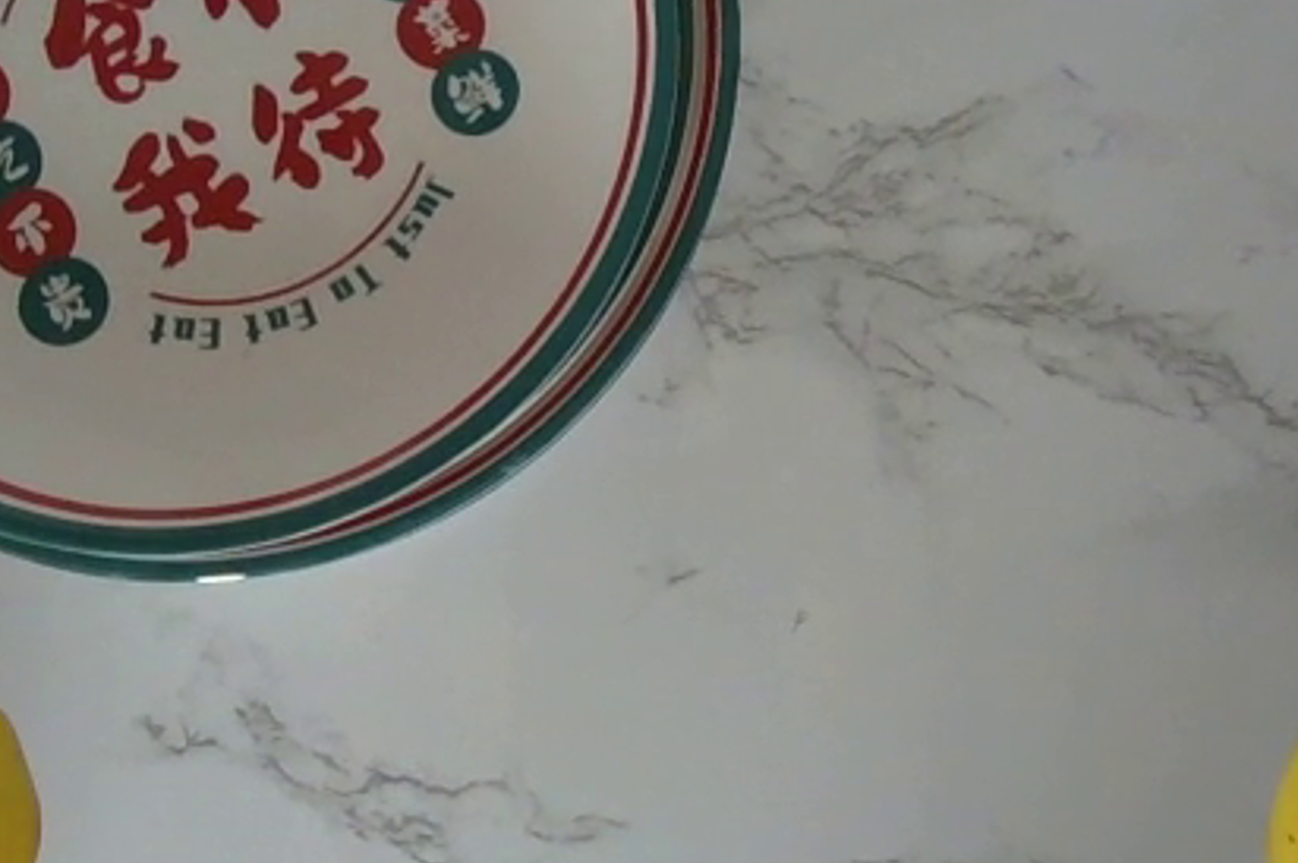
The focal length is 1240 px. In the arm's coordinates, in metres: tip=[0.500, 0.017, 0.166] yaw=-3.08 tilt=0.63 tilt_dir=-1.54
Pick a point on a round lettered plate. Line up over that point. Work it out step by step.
Round lettered plate: at (181, 61)
Spot straight below the gripper: (639, 633)
Error right in the image ≈ -0.088 m
Error up in the image ≈ 0.107 m
Image right, in the arm's axes = (cos(yaw), sin(yaw)) = (cos(-3.08), sin(-3.08)) = (-0.998, -0.062)
Image up, in the arm's axes = (-sin(yaw), cos(yaw)) = (0.062, -0.998)
Move = error right × image right + error up × image up = -0.088 × (-0.998, -0.062) + 0.107 × (0.062, -0.998) = (0.094, -0.101) m
Target = tip + move = (0.500, 0.017) + (0.094, -0.101) = (0.594, -0.084) m
Length of the move = √(0.094² + (-0.101)²) = 0.138 m
Lined up to begin with (within 0.02 m)? 0.138 ≥ 0.02, so no
